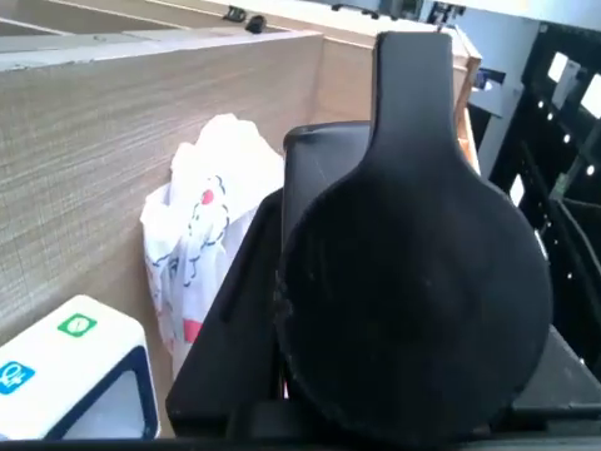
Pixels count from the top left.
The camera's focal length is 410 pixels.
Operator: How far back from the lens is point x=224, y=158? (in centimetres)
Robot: about 34.0 cm
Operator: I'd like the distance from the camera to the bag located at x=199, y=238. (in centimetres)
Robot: about 33.2 cm
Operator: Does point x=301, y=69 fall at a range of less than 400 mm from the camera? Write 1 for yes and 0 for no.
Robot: 0
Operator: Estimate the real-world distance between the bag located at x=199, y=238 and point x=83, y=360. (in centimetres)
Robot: about 12.9 cm
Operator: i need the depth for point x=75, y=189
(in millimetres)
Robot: about 241 mm
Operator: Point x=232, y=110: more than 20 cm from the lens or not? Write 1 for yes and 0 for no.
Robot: 1
